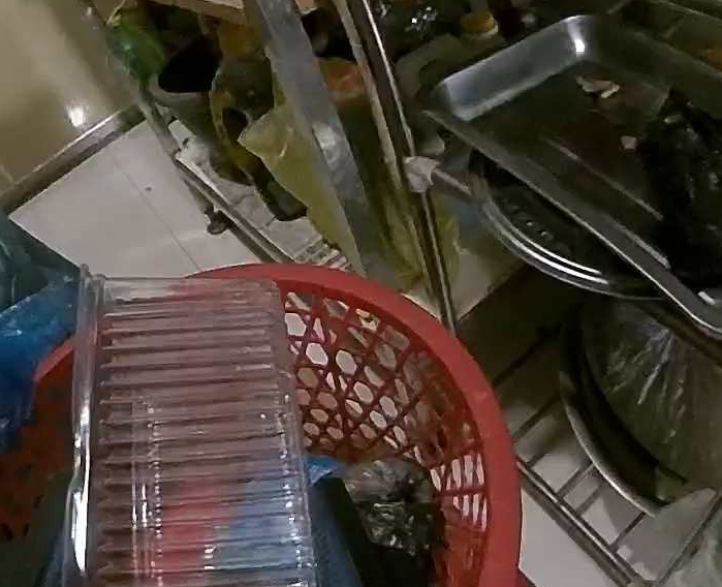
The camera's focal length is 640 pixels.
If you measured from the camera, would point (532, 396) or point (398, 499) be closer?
Should be point (398, 499).

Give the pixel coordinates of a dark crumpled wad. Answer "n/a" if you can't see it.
(391, 504)

